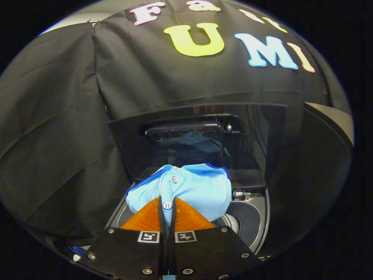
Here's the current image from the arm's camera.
Input: How far does the dark glossy lid @ (198, 132) lie from the point of view of this shot, in cm?
Output: 21.9 cm or so.
Input: What's the z-distance of the spot at pixel (189, 123) from the camera, in cm?
Output: Roughly 21.8 cm.
Input: How much farther from the camera is the spot at pixel (179, 127) than the spot at pixel (158, 226), in cm?
Output: Roughly 14.6 cm farther from the camera.
Input: Give the depth of the spot at pixel (79, 137) relative to the camera. Give it in cm.
Output: Looks like 47.0 cm.
Input: How far does the camera sit from the spot at pixel (109, 188), in cm?
Output: It's about 59.4 cm away.
Input: Quick one: depth of the spot at pixel (221, 163), in cm?
Output: Looks like 25.3 cm.
Input: Estimate, in the real 3D scene, the distance from the dark glossy lid @ (198, 132) to the spot at pixel (158, 226). Give it in cm.
Output: The distance is about 17.6 cm.
Input: Check whether the distance from the camera to the spot at pixel (154, 75) exceeds 42 cm. Reply YES or NO.
Output: YES
